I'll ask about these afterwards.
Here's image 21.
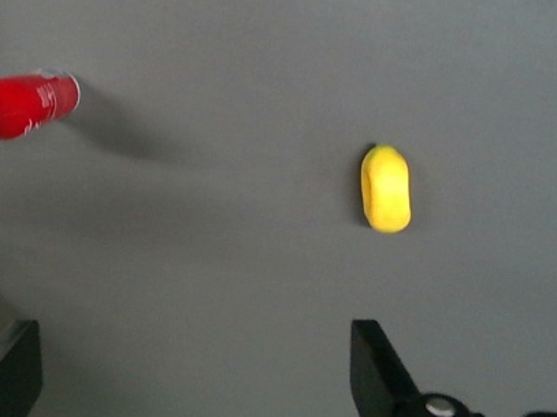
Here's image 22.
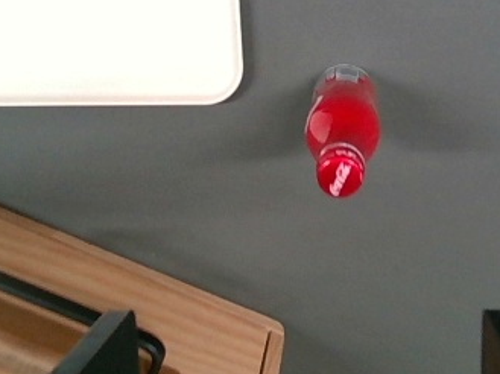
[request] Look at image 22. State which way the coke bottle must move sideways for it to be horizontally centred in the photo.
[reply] Left.
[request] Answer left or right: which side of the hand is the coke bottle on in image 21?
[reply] Left.
